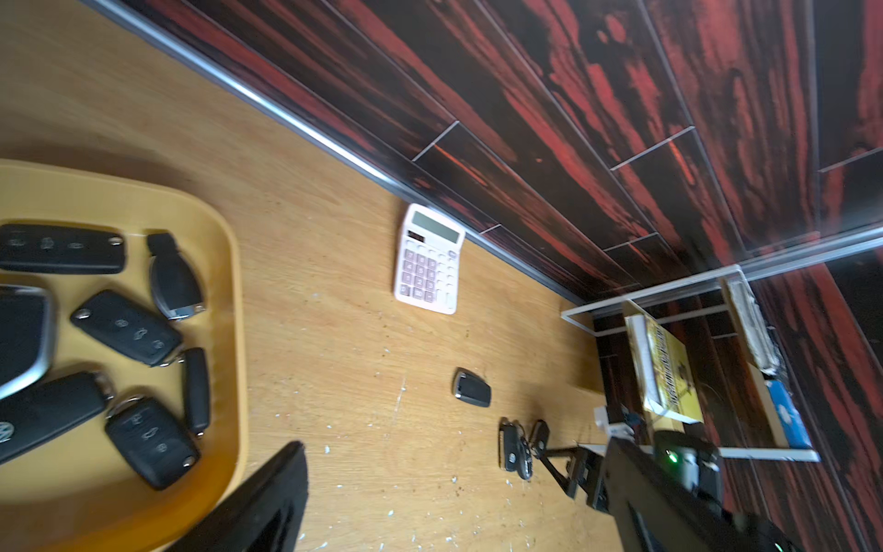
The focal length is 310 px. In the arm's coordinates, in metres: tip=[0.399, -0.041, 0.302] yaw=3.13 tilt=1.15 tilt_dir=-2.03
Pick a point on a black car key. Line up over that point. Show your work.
Black car key: at (133, 330)
Going straight down, the gripper lands at: (226, 459)
Error right in the image: about -0.094 m
Error up in the image: about 0.087 m
Image right, in the arm's axes = (cos(yaw), sin(yaw)) = (cos(3.13), sin(3.13)) = (-1.000, 0.012)
Image up, in the arm's axes = (-sin(yaw), cos(yaw)) = (-0.012, -1.000)
Move = error right * image right + error up * image up = -0.094 * (-1.000, 0.012) + 0.087 * (-0.012, -1.000) = (0.093, -0.088) m
New position = tip + move = (0.399, -0.041) + (0.093, -0.088) = (0.492, -0.129) m
Length of the move = sqrt(0.093^2 + (-0.088)^2) = 0.128 m
Lined up to begin with (within 0.02 m)? 0.128 >= 0.02, so no
